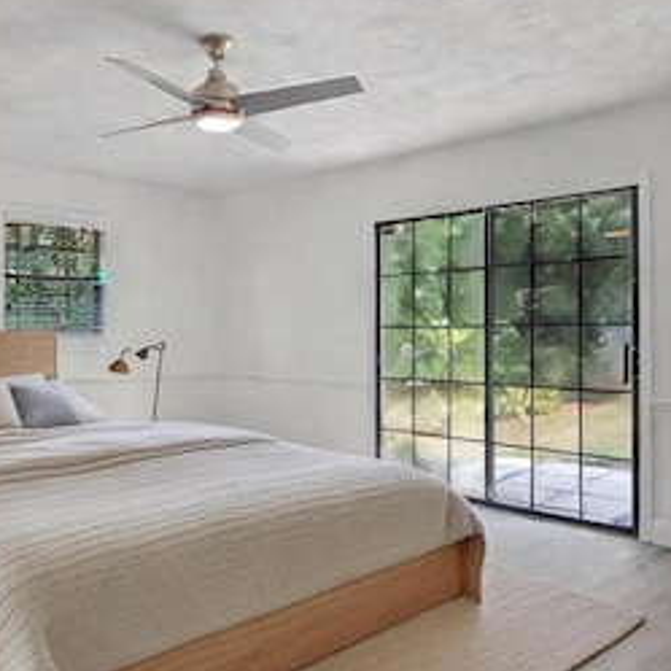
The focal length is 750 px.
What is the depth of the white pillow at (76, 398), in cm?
477.1
